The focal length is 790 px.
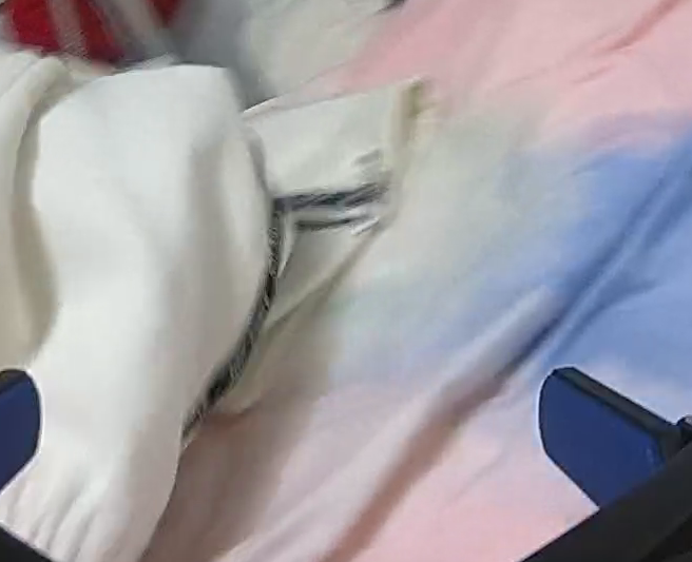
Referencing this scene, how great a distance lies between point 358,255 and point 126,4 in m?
1.211

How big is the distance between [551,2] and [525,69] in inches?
2.78

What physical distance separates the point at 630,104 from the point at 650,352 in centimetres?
17.7

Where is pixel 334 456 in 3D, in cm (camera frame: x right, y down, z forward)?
(-0.4, 7.0, 31.0)

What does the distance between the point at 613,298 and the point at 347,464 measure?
12.3 centimetres

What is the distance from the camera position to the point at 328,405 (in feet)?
1.117

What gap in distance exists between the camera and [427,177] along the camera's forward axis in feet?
1.459

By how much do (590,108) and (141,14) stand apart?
125.0 centimetres

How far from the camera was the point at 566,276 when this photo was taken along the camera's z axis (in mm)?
317

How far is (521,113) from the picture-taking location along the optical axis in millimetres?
438

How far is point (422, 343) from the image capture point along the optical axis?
34.1 cm

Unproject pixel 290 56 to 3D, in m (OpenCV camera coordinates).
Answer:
(-0.085, -0.349, 1.188)

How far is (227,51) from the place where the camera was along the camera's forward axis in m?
1.747

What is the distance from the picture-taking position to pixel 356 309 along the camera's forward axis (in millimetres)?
391

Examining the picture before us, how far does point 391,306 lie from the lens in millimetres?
378

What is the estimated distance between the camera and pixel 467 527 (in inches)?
9.63

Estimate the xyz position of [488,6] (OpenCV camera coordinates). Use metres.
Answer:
(0.105, -0.195, 0.537)
